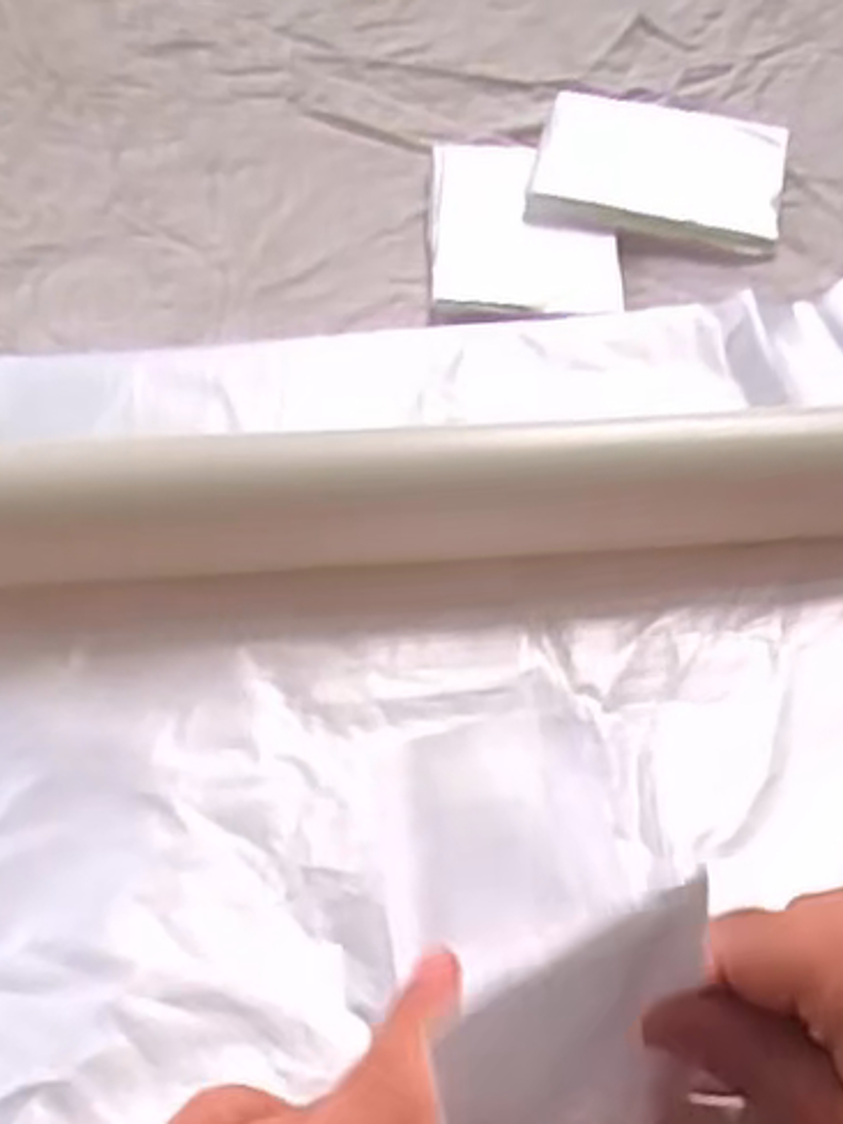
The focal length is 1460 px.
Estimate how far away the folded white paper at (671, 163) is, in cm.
53.4
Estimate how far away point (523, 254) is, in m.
0.51
